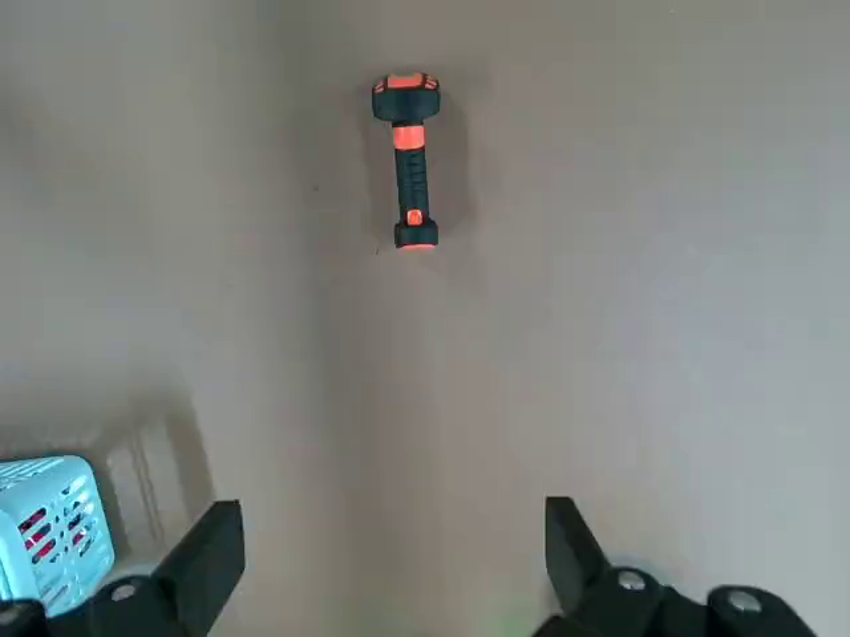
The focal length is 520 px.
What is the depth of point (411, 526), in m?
0.684
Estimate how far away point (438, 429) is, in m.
0.656
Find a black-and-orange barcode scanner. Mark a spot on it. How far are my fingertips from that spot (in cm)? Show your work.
Where the fingertips would meet: at (398, 500), depth ≈ 15.6 cm
Black-and-orange barcode scanner: at (405, 100), depth ≈ 49.6 cm
Forward = object depth − fingertip depth = 49.6 − 15.6 = 34.0 cm
Right of the fingertips ≈ -1.2 cm
Down from the fingertips ≈ -26.8 cm
Distance = √(forward² + right² + down²) = √(34.0² + (-1.2)² + (-26.8)²) = 43.3 cm
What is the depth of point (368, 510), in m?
0.680
